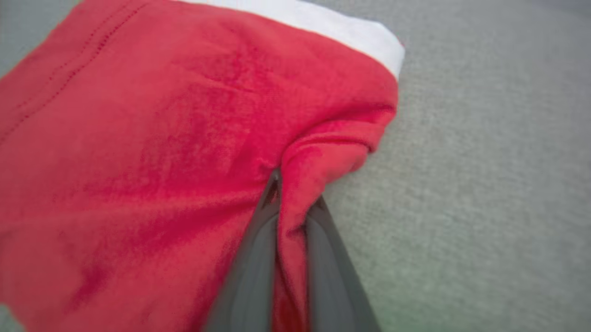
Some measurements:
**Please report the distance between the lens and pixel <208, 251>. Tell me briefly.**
Looks like 0.083 meters.

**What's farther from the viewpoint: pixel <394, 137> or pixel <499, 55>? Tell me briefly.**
Farther: pixel <499, 55>

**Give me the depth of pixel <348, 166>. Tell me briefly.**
Depth: 0.092 meters.

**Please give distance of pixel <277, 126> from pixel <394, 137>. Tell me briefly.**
It's about 0.054 meters.

